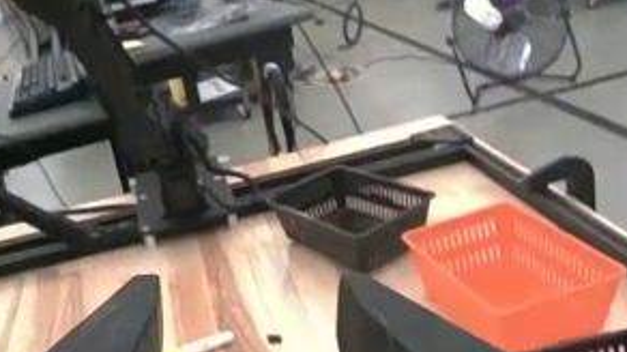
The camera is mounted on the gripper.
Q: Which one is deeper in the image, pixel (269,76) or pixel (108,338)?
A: Pixel (269,76)
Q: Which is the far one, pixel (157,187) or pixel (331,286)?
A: Pixel (157,187)
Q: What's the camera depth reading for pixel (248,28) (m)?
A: 1.33 m
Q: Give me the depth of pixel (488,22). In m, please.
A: 3.64 m
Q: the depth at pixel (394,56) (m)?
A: 4.41 m
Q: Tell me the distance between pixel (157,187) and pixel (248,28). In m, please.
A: 0.51 m
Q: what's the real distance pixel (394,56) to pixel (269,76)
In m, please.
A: 2.79 m
